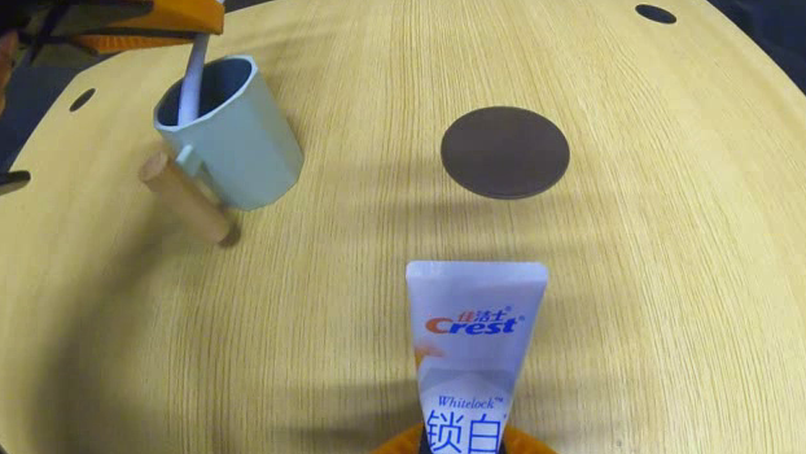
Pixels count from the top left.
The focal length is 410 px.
A list sorted from nearest to farthest from the camera puts the wooden handle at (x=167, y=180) before the toothpaste. Is that order correct or wrong?
Wrong

If you nudge a selection box from the toothpaste to the cup on this image using arrow keys, do you press left or right?
Left

Would sliding the wooden handle rightward in the image start closing the horizontal gap to the toothpaste?
Yes

If each object's y is its pixel distance from the top edge of the image, which is farther from zero, the cup or the toothpaste?
The toothpaste

